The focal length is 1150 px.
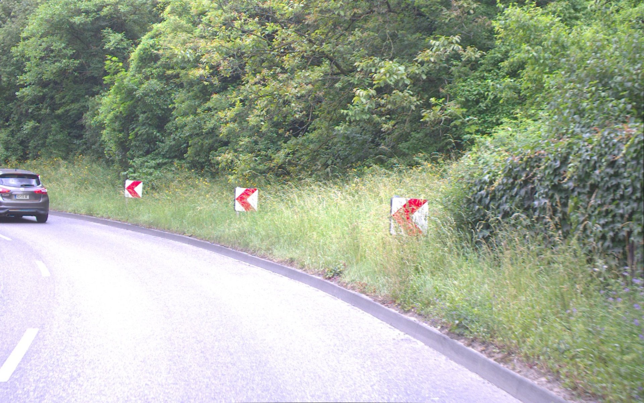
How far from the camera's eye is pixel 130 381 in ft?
28.9

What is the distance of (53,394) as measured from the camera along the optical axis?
8375mm

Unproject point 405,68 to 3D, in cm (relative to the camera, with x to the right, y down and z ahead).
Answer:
(168, -251, 2260)

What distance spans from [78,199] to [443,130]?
18.5 metres

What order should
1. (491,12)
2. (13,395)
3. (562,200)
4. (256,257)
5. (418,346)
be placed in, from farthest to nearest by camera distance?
(491,12), (256,257), (562,200), (418,346), (13,395)

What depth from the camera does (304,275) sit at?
17408mm

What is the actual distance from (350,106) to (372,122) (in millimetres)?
885

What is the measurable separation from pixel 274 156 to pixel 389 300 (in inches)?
771

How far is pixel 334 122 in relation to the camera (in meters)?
30.0

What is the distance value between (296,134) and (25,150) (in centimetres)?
2174

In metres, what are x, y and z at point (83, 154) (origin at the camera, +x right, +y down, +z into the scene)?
(-9.86, -1.76, 47.98)

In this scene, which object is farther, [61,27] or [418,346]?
[61,27]

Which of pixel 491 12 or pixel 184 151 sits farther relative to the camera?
pixel 184 151

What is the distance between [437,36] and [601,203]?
50.7ft

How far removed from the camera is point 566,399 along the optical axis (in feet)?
23.9

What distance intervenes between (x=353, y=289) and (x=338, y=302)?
0.27 metres

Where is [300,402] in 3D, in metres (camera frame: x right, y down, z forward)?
(-0.14, 1.42, 8.03)

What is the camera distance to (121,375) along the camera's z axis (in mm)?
8989

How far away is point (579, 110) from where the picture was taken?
37.7 feet

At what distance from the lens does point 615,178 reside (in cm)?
995

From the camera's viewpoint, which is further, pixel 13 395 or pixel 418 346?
pixel 418 346

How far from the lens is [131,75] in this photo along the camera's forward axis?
39.4 m

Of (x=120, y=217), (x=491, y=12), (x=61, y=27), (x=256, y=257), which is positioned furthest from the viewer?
(x=61, y=27)
